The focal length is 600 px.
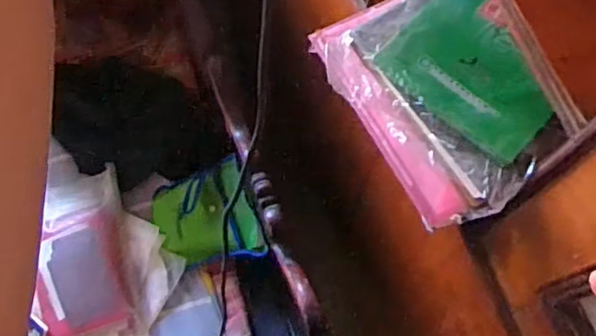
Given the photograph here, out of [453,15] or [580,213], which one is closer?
[580,213]

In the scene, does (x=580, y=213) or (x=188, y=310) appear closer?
(x=580, y=213)

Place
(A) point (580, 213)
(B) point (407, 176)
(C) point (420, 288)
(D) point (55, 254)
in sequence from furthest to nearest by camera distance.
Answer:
1. (D) point (55, 254)
2. (C) point (420, 288)
3. (B) point (407, 176)
4. (A) point (580, 213)

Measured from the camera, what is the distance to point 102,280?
103.6cm

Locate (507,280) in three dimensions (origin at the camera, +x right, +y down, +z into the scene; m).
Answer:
(0.210, 0.113, 0.616)

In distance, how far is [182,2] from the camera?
1.16m

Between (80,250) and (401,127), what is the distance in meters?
0.72

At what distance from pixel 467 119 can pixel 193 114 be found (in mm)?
746

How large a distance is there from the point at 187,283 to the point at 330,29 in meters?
0.62

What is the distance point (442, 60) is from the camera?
1.752ft

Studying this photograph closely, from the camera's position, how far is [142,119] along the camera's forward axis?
1145mm

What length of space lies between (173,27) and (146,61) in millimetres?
86

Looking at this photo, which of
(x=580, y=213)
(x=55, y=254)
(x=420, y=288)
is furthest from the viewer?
(x=55, y=254)

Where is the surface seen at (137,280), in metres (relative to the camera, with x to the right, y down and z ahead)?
(-0.286, 0.201, 1.051)

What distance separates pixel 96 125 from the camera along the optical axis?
110.6 cm

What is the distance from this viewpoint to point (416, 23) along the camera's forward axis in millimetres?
546

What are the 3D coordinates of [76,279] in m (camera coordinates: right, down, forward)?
(-0.386, 0.194, 1.024)

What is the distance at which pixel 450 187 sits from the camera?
54.0 cm

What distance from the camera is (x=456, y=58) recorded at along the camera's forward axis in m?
0.54

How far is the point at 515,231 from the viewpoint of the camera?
1.856 feet

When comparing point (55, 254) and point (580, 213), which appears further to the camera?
point (55, 254)

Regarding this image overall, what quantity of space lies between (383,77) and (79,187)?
2.431ft

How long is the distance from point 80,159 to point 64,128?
0.07 m
